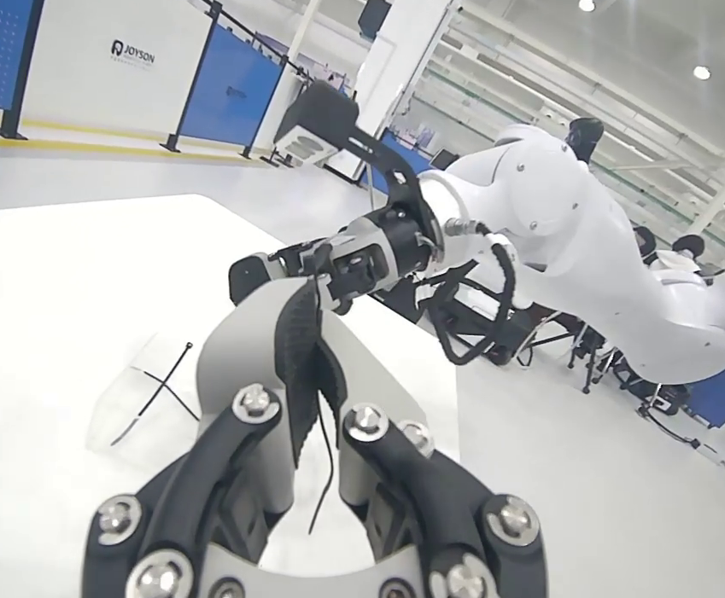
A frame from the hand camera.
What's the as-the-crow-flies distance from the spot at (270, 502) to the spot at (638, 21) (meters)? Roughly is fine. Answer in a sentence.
The distance separating the spot at (270, 502) and the spot at (638, 21) is roughly 5.78 m.
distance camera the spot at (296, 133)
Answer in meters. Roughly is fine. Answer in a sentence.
From the lens, the spot at (296, 133) is about 0.26 m away.
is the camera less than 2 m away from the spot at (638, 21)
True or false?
False.
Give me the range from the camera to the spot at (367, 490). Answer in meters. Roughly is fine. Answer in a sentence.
Along the camera's viewing axis, the spot at (367, 490) is 0.08 m out.
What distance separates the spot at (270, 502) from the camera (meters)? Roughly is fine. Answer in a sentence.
Seen from the camera, the spot at (270, 502) lies at a depth of 0.09 m.
